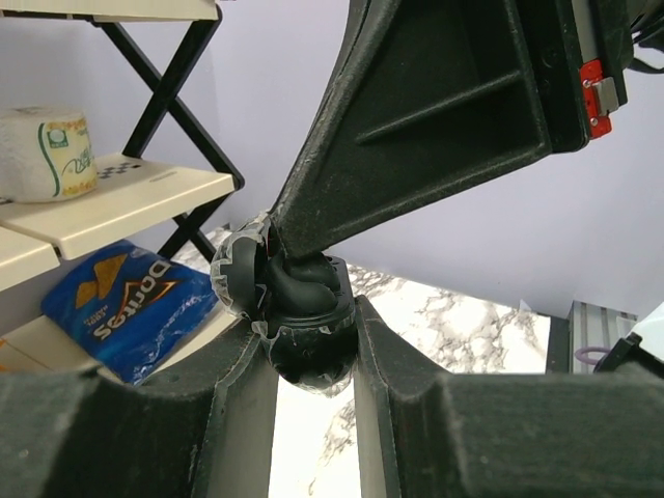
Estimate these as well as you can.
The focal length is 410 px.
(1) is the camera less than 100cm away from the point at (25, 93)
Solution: yes
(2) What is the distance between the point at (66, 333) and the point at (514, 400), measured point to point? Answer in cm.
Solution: ~66.7cm
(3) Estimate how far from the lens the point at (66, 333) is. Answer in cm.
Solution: ~56.4cm
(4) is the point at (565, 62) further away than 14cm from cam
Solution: no
